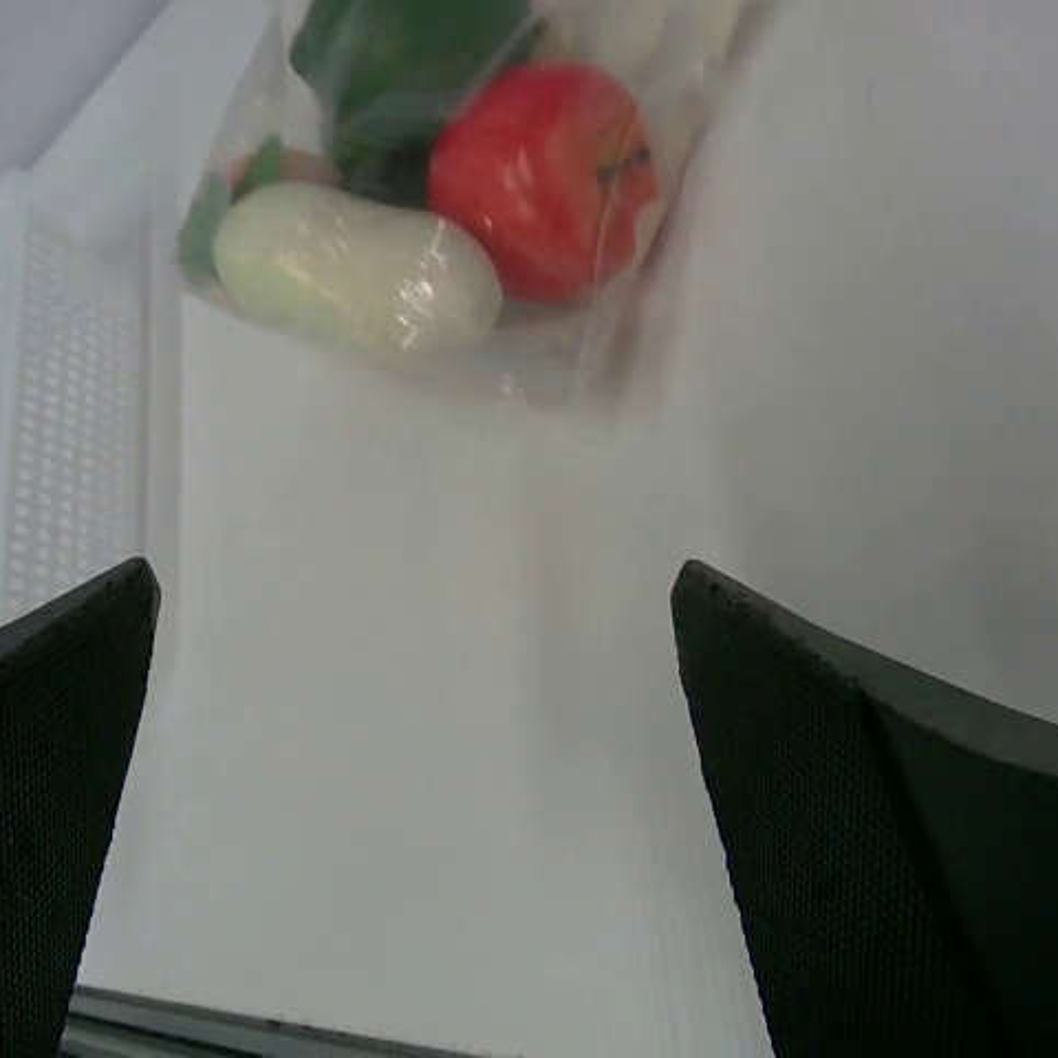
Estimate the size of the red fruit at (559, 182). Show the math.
True size ≈ 7.9 cm
Opposite edges: (479, 93), (629, 260)
Size in the image = √((629 - 479)² + (260 - 93)²) = 224 px
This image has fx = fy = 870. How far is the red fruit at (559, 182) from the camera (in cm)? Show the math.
Distance from the camera = focal length × true size / size in the image = 870 × 7.9 / 224 = 30.7 cm
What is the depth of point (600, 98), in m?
0.298
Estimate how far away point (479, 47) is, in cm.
32.2
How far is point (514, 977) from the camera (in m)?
0.301
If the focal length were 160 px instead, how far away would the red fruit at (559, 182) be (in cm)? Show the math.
Distance from the camera = focal length × true size / size in the image = 160 × 7.9 / 224 = 5.6 cm
